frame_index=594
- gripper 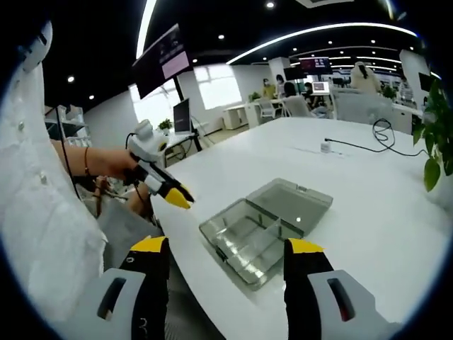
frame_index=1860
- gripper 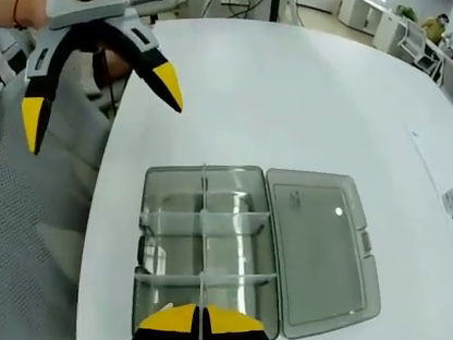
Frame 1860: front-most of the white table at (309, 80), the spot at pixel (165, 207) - the spot at pixel (165, 207)
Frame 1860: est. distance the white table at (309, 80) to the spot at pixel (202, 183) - 34.2cm
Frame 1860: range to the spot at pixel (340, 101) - 40.4cm
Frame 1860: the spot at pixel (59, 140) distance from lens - 24.0cm
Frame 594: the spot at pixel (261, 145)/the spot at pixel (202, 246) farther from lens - the spot at pixel (261, 145)
